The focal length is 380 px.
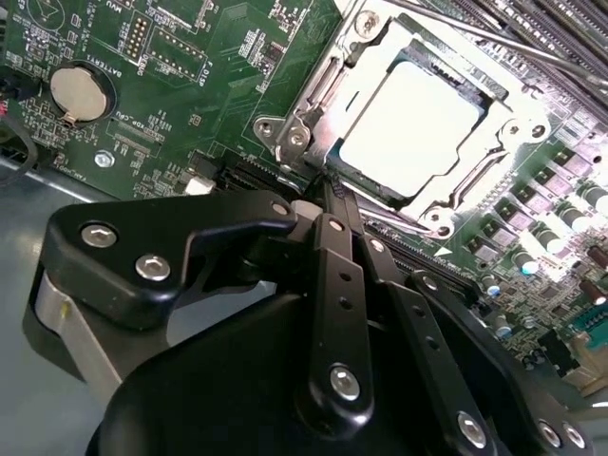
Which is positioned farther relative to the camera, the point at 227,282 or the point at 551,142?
the point at 551,142

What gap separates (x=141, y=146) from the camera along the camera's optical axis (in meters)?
0.156

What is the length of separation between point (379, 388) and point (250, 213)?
57mm

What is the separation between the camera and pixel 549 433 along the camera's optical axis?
79 mm

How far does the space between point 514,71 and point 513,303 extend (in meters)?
0.123

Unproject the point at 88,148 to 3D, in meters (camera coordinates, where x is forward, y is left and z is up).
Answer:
(0.157, 0.090, 0.032)

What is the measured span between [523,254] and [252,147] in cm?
13.9

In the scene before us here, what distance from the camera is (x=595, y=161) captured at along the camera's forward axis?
15.9 centimetres

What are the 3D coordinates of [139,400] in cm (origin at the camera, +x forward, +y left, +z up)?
(5.5, 2.4, -2.6)

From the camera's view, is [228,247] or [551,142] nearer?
[228,247]

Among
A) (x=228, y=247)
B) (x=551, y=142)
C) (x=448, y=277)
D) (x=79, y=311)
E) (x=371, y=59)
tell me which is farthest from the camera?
(x=448, y=277)

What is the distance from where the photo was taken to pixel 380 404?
73 millimetres

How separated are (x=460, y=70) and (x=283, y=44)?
0.212ft

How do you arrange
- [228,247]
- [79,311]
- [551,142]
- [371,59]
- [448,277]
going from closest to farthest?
1. [79,311]
2. [228,247]
3. [371,59]
4. [551,142]
5. [448,277]

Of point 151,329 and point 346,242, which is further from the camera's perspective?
point 346,242

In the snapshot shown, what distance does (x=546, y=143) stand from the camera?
6.06 inches

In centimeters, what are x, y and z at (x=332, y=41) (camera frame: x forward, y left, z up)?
(13.1, -1.1, 6.4)

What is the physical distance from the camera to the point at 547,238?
0.171 meters

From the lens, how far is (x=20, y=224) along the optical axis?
5.73 inches

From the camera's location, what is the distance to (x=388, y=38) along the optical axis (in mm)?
127

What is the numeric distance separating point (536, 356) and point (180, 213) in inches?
8.86

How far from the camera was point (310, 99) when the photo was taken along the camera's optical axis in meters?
0.140

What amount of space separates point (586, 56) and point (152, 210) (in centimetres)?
15.6
